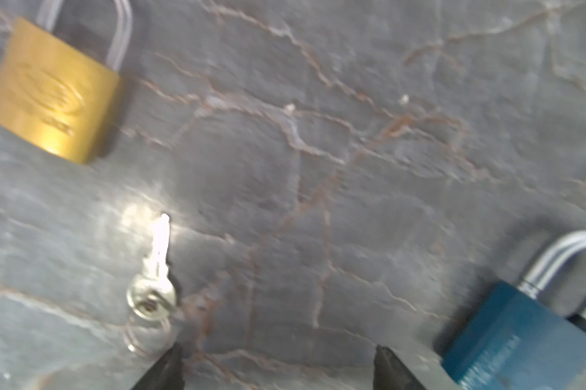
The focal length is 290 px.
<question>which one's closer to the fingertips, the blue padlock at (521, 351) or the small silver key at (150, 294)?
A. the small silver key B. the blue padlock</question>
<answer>A. the small silver key</answer>
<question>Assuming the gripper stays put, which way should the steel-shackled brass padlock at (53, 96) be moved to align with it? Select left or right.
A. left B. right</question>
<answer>B. right</answer>
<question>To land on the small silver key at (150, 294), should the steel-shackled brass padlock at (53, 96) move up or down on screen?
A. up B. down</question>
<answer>B. down</answer>
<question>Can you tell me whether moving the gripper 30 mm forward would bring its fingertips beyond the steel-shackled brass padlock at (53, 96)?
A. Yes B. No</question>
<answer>A. Yes</answer>
